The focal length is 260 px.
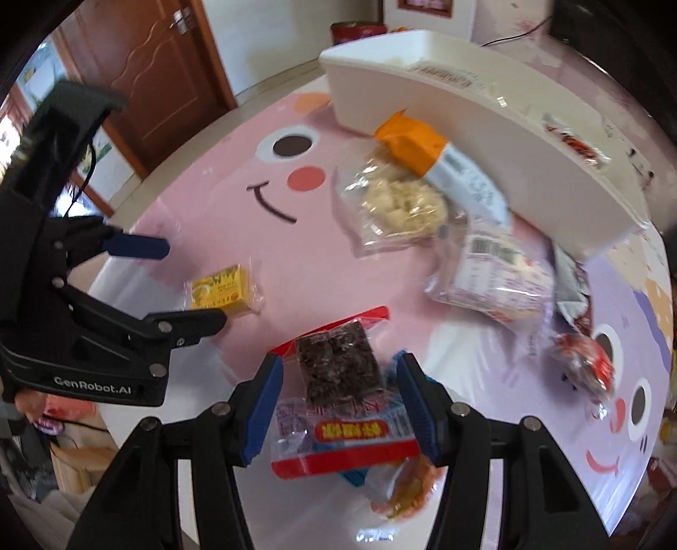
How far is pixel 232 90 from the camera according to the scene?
4.587 feet

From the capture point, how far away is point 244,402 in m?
0.080

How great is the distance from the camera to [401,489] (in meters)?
0.105

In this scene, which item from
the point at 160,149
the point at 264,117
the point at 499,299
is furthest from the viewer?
the point at 160,149

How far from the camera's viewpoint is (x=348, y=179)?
19.1 centimetres

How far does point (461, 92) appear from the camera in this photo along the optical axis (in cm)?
12.1

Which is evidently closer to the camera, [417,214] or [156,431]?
[156,431]

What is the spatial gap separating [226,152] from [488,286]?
286 millimetres

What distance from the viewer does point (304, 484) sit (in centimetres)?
12.3

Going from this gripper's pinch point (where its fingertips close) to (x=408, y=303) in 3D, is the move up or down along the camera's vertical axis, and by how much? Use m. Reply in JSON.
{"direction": "up", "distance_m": 0.029}

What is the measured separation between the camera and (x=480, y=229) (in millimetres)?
134

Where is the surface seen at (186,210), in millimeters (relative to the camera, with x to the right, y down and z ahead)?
(-151, -80, 214)

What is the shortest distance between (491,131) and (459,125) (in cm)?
2.5

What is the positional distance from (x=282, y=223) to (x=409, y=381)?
0.494ft

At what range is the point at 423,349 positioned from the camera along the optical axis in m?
0.149

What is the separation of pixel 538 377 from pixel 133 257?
0.300 m

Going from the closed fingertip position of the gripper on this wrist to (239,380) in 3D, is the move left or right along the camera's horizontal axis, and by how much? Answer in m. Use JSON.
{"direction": "left", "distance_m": 0.066}

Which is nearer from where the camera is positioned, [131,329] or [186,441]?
[186,441]

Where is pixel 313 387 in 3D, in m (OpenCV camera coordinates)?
(-0.013, 0.046, 0.118)

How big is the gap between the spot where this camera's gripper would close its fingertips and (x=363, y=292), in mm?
53

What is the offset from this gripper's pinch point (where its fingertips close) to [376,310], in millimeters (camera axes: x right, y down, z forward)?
(20, -26, 17)

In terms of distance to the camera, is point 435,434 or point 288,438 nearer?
point 435,434

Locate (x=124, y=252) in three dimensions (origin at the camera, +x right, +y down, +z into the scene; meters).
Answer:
(-0.150, -0.027, 0.133)

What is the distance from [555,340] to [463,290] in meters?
0.106

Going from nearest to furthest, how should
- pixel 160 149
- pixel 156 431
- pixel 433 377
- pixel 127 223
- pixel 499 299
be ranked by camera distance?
pixel 156 431 → pixel 499 299 → pixel 433 377 → pixel 127 223 → pixel 160 149

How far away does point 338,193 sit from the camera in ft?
0.653

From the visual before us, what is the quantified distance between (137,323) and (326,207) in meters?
0.155
